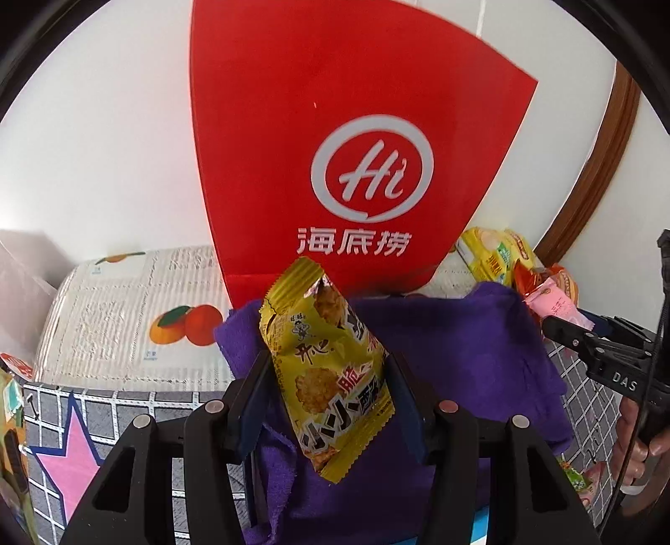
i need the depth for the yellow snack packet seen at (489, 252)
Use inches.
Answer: 12.5 inches, roughly.
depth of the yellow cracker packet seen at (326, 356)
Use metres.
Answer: Depth: 0.094 metres.
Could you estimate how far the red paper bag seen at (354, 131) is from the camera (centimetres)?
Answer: About 12.6 centimetres from the camera.
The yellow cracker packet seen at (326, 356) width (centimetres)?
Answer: Maybe 4.7 centimetres.
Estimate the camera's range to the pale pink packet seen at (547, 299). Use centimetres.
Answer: Approximately 15.6 centimetres.
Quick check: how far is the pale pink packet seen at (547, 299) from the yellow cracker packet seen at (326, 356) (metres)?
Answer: Close to 0.191 metres.
